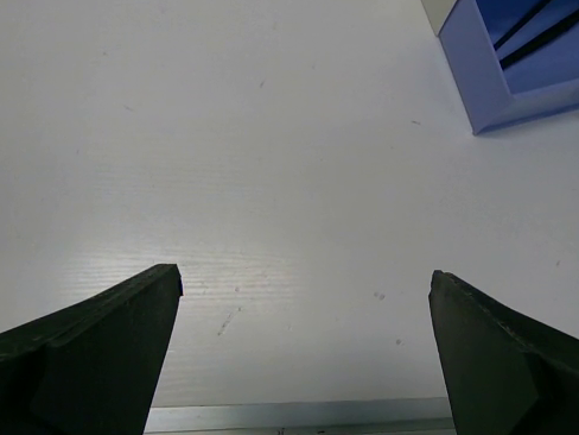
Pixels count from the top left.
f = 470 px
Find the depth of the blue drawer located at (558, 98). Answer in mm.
375
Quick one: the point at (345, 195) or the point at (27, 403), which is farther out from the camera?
point at (345, 195)
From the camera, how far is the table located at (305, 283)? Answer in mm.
382
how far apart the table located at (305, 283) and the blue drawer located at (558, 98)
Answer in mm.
261
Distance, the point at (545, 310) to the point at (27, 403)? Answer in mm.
405
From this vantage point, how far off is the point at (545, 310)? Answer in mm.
383
